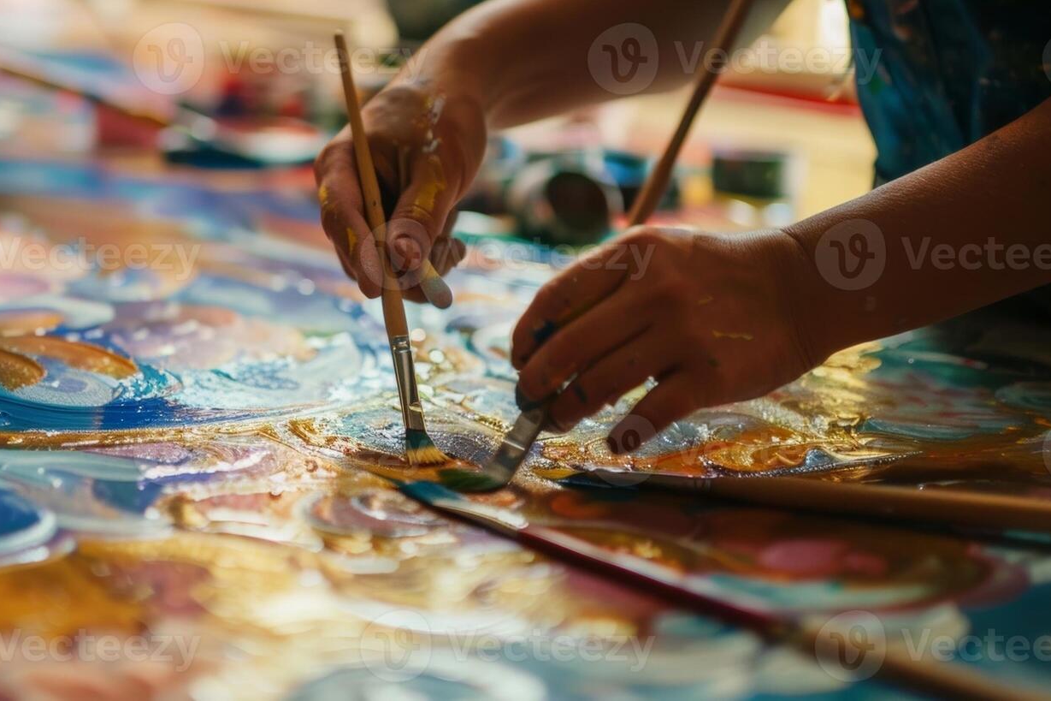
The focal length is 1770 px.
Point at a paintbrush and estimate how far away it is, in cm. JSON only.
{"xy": [391, 283], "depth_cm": 74.5}
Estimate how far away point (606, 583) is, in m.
0.621
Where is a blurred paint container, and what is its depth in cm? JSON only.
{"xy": [563, 201], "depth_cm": 107.7}
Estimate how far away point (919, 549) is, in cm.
64.3
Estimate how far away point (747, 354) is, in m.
0.674
